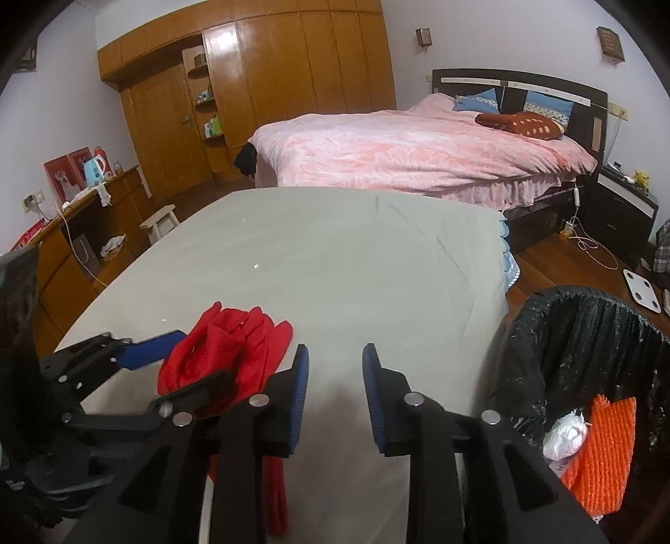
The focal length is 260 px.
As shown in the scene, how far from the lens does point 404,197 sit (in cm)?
38.5

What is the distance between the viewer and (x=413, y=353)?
0.584 ft

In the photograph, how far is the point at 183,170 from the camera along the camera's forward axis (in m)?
2.898

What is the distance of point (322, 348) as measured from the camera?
0.195m

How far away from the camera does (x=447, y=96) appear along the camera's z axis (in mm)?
1811

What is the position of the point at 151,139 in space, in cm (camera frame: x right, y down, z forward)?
(-251.2, -199.9, 242.5)

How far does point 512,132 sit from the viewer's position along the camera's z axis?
3.147 ft

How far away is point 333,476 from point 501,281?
23.7cm

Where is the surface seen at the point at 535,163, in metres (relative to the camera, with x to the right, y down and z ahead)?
(0.823, -0.504, 0.727)

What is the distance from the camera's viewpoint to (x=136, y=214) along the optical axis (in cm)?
154.0

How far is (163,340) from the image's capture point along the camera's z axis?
0.501ft

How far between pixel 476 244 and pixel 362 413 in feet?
0.755

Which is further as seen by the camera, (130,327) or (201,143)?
(201,143)

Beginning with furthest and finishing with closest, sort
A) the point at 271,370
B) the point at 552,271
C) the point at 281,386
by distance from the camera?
1. the point at 552,271
2. the point at 271,370
3. the point at 281,386

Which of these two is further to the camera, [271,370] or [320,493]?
[271,370]

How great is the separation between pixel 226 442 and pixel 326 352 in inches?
5.38

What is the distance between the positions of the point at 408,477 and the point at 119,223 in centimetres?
198.3
